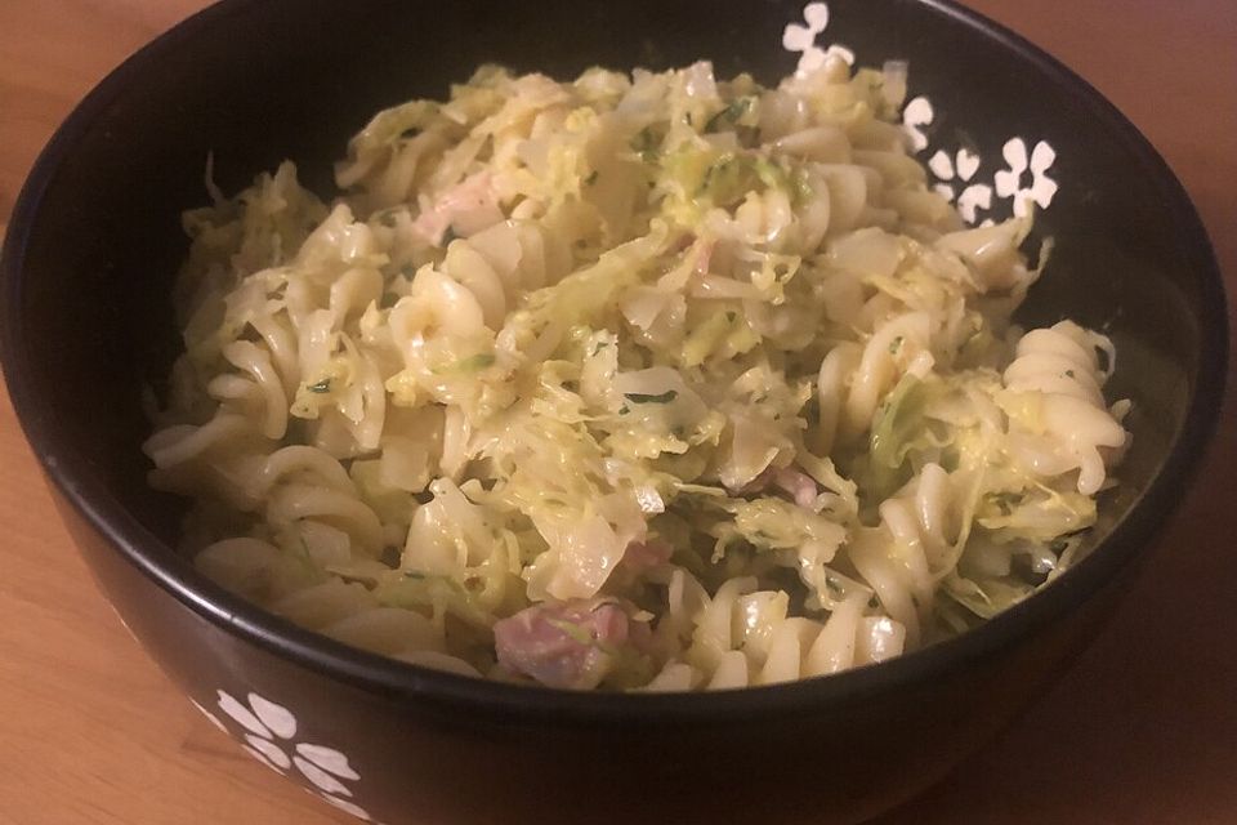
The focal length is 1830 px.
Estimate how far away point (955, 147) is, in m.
0.298
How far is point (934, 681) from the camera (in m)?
0.196
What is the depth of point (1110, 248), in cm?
26.7
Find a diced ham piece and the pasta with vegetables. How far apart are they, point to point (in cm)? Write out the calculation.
Diced ham piece: at (562, 642), depth ≈ 22.5 cm
Pasta with vegetables: at (632, 384), depth ≈ 25.0 cm
Difference across the image ≈ 3.3 cm
Depth difference = 25.0 - 22.5 = 2.5 cm
Distance = √(difference across the image² + depth difference²) = √(3.3² + 2.5²) = 4.1 cm
